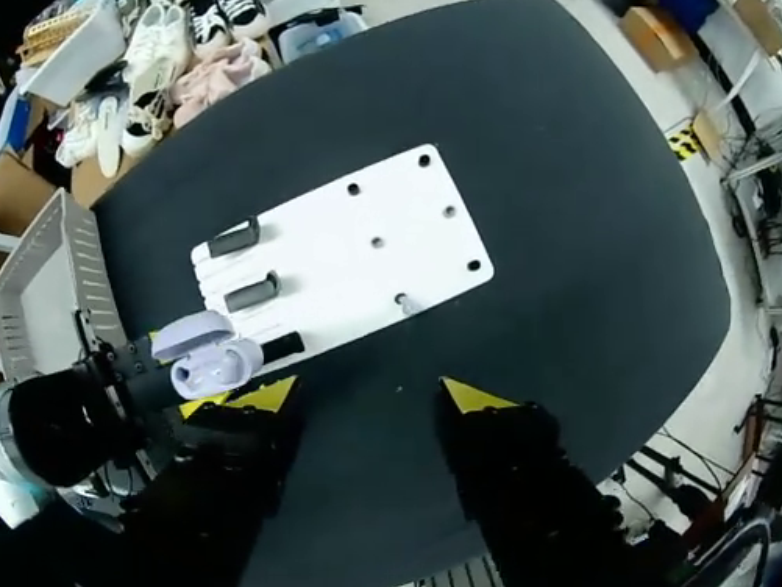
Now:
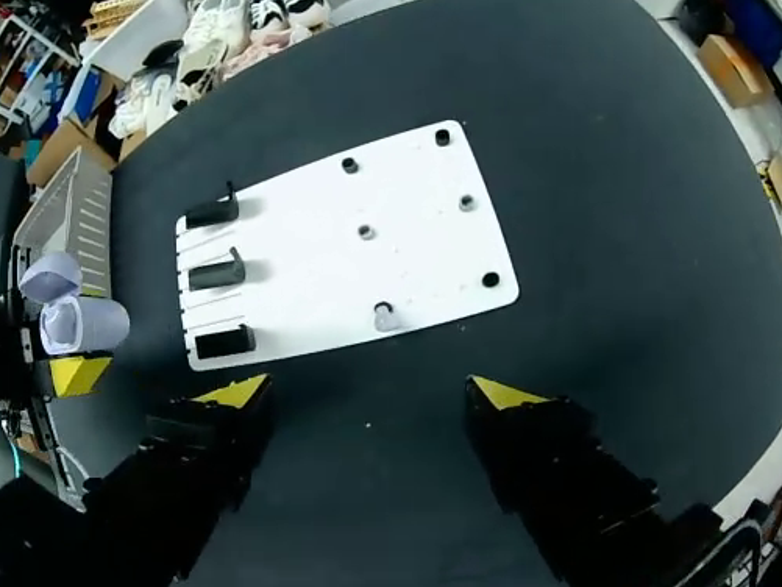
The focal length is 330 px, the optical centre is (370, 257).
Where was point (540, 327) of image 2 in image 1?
[512, 293]
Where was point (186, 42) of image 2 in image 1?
[130, 62]
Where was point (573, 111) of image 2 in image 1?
[519, 126]
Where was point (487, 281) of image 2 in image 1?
[471, 267]
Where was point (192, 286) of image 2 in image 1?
[231, 307]
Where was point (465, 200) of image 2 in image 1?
[448, 209]
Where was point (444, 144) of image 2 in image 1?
[425, 166]
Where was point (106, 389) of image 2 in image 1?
hidden
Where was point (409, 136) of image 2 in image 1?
[397, 161]
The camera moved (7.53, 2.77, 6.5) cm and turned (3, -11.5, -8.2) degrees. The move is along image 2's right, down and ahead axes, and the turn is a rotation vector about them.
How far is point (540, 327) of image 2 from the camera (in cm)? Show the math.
Same point in image 1: (512, 293)
Lens distortion: too large to triangulate
Depth ≈ 22.1 cm
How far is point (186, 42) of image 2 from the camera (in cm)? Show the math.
Same point in image 1: (130, 62)
Lens distortion: too large to triangulate
Depth ≈ 64.2 cm
